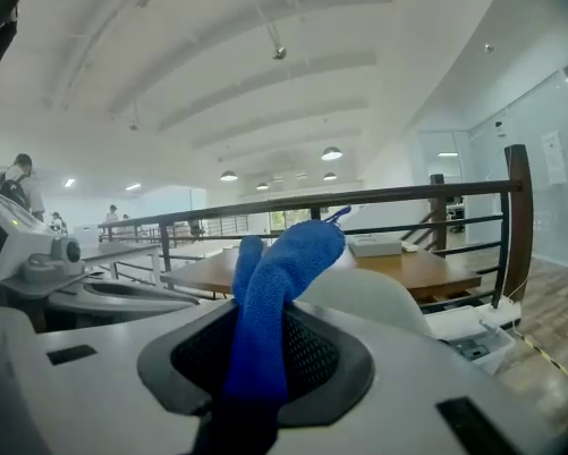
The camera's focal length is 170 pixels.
Q1. How far does the camera sit from pixel column 273, row 125? No need to be exact. Don't use digits.
A1. Three hundred ninety-eight centimetres

Q2. how far away is pixel column 242, row 110 from the cloth @ column 272, row 295
No need to be exact. Don't use digits.
A2. Four hundred thirty-seven centimetres

Q3. Depth to the cloth @ column 272, row 295, please. No need to be exact. Don't use digits.
A3. Nine centimetres

Q4. Which sits in front relative to the camera, pixel column 386, row 110 or pixel column 242, row 110?
A4. Pixel column 386, row 110

Q5. Give me the range from the camera to pixel column 189, row 202. No need to be exact. Don't use digits.
A5. Five hundred fifty-eight centimetres

Q6. What's the distance to pixel column 230, row 119 from the camera position? No need to be exact. Don't use digits.
A6. Three hundred sixty-one centimetres

